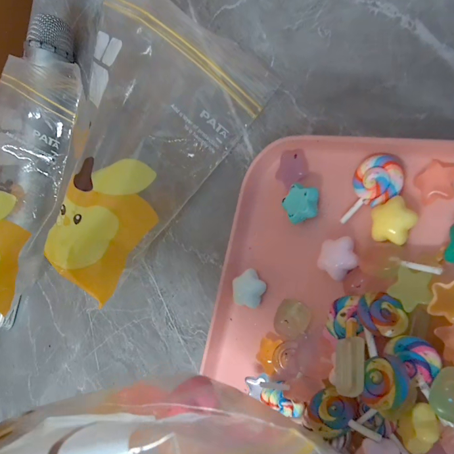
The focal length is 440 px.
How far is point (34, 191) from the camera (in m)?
0.362
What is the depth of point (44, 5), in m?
0.523
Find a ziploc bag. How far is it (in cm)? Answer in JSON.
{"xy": [181, 91], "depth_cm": 31.3}
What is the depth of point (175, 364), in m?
0.343
